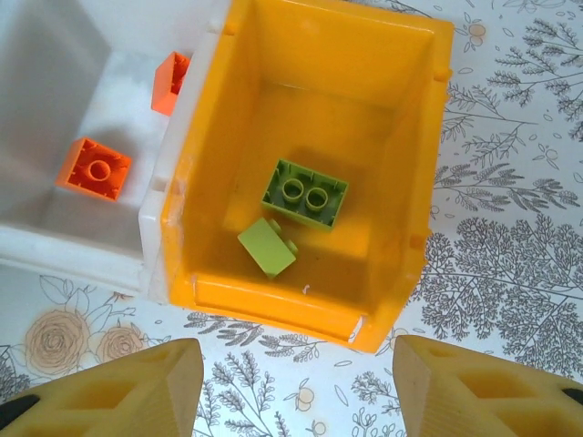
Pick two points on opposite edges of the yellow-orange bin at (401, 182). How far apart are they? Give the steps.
True span ~ 13.0 cm
Edges: (168, 128), (430, 193)
Span in pixels = sqrt((430 - 168)**2 + (193 - 128)**2) = 270 px
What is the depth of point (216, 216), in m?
0.216
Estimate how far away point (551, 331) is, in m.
0.227
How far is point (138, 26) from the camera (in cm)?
23.5
